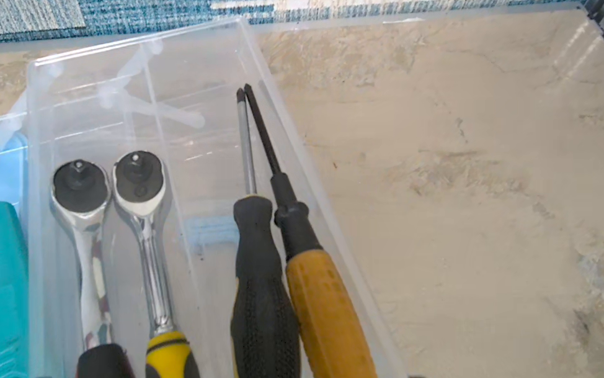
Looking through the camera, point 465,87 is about 15.8 inches away.
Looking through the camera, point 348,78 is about 15.7 inches away.
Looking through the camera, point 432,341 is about 11.2 inches away.
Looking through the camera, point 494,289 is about 12.1 inches away.
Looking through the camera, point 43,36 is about 16.7 inches away.
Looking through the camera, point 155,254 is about 6.7 inches away.
